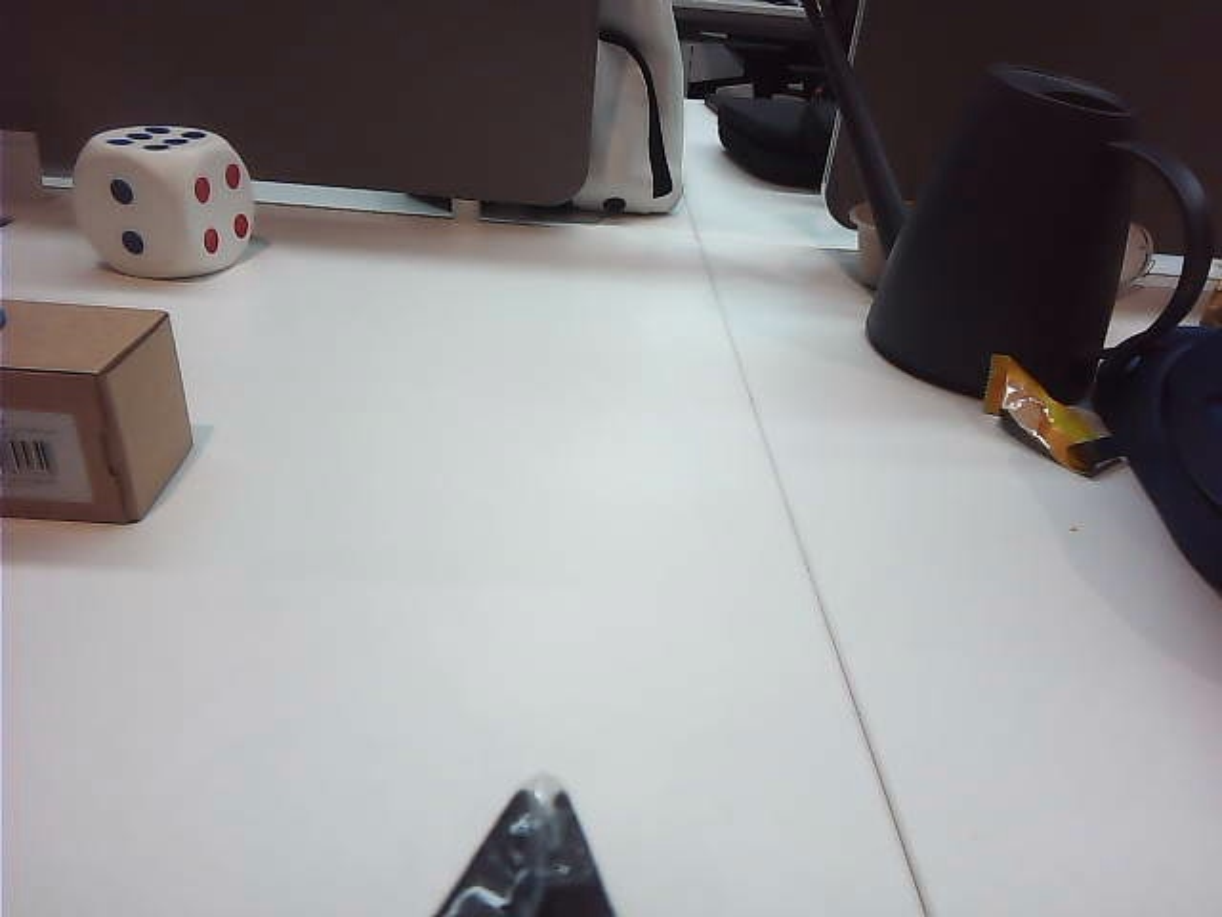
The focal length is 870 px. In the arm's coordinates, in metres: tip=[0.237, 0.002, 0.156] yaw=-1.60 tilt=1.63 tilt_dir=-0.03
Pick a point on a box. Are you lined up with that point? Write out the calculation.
Box: pixel (86, 413)
Where the gripper would land, going straight down: below the picture
Gap right in the picture: about -0.191 m
Gap up in the picture: about 0.227 m
Picture right, in the arm's axes = (cos(yaw), sin(yaw)) = (cos(-1.60), sin(-1.60)) = (-0.029, -1.000)
Picture up, in the arm's axes = (-sin(yaw), cos(yaw)) = (1.000, -0.029)
Move = gap right * picture right + gap up * picture up = -0.191 * (-0.029, -1.000) + 0.227 * (1.000, -0.029) = (0.233, 0.184) m
Goal = tip + move = (0.237, 0.002) + (0.233, 0.184) = (0.470, 0.186) m
Length of the move = sqrt(0.233^2 + 0.184^2) = 0.297 m
Lined up (within 0.02 m)? 0.297 >= 0.02, so no
